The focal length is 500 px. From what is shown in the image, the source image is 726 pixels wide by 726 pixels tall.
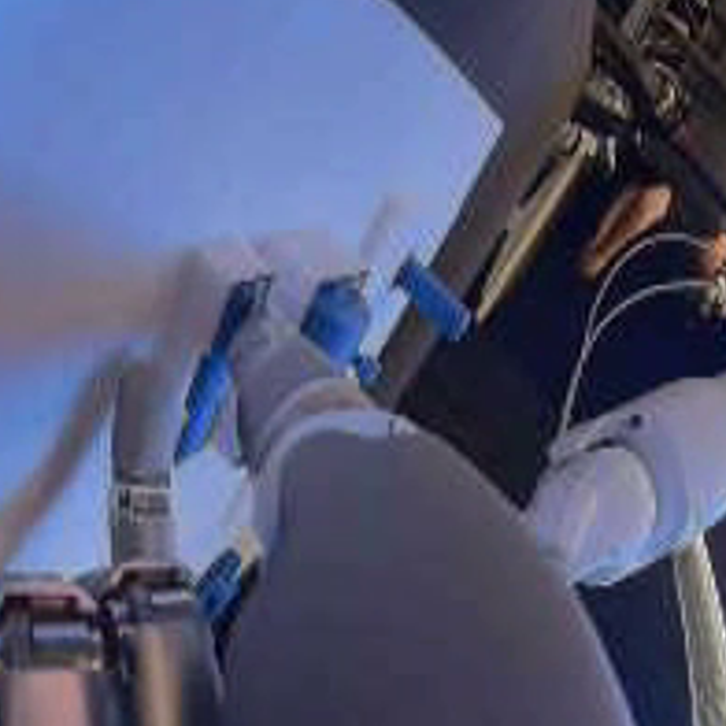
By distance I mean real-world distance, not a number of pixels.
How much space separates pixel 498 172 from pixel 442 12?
27.0cm

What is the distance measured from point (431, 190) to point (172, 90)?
193mm

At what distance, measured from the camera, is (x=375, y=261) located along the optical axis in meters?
0.234

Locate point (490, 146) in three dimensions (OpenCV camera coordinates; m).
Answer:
(0.089, -0.118, 0.338)

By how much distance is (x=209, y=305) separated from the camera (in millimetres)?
118

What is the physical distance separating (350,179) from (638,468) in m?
0.324

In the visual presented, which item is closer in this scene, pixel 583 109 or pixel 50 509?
pixel 50 509

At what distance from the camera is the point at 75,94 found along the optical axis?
6.8cm

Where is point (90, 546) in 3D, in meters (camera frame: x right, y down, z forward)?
(-0.089, 0.046, 0.142)

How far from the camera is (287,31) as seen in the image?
0.106 m

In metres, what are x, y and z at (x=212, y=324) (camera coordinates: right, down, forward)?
(-0.036, -0.008, 0.119)

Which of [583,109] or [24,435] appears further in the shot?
[583,109]

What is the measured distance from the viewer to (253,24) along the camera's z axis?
3.76 inches

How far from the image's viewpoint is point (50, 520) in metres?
0.115

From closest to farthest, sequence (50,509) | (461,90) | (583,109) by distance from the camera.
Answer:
(50,509)
(461,90)
(583,109)

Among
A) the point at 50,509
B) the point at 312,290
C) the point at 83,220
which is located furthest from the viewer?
the point at 312,290

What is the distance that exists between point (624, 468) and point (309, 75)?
1.151 ft

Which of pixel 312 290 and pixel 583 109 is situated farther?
pixel 583 109

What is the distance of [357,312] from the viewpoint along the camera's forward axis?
16.3 centimetres

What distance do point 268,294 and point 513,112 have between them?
0.286 meters

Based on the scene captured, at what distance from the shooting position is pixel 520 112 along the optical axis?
37.3 cm

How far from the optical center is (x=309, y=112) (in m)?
0.131

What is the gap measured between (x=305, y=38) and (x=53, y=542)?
128mm
